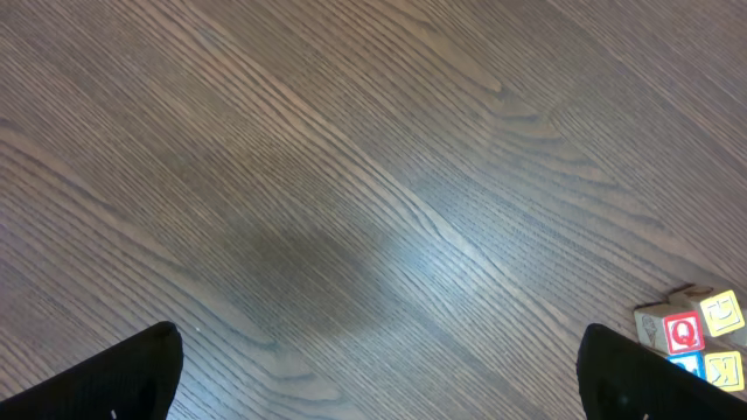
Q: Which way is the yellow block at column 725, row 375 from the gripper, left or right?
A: Right
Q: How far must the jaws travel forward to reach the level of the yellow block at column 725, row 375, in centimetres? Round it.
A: ~14cm
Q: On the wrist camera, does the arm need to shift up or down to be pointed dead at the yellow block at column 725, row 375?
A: Down
